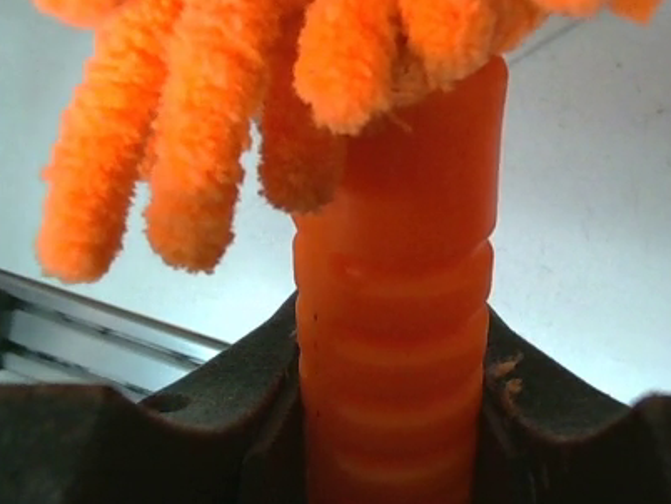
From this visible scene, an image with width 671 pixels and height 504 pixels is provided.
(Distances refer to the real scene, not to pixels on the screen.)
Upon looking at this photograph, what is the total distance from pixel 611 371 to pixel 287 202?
12.54 inches

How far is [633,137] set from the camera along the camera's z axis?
32.7 cm

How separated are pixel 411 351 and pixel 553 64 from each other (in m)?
0.30

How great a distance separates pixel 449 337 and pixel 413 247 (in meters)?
0.01

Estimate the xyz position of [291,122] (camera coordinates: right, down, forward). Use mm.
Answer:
(-4, -13, 65)

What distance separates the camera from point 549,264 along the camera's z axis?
34.6cm

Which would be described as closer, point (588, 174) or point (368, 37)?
point (368, 37)

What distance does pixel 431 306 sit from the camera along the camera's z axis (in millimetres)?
78

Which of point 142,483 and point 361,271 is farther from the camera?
point 361,271

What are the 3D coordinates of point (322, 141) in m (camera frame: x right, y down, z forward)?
(-0.001, -0.011, 0.065)

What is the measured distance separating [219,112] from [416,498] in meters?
0.06

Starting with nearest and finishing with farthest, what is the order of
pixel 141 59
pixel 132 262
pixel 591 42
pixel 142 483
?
pixel 142 483 < pixel 141 59 < pixel 591 42 < pixel 132 262

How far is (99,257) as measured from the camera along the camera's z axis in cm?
6.3

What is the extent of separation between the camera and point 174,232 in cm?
6.3

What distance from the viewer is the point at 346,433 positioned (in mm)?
85

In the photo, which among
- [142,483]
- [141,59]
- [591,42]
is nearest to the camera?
[142,483]

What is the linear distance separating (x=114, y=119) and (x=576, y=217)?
31.3 centimetres

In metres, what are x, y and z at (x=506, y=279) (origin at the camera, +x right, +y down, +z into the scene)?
(0.094, 0.015, 0.355)

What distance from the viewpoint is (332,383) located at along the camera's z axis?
0.08 m

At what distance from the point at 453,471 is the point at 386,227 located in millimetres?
35

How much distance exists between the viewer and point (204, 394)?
82 millimetres

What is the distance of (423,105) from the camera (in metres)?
0.07

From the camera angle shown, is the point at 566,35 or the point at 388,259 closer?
the point at 388,259
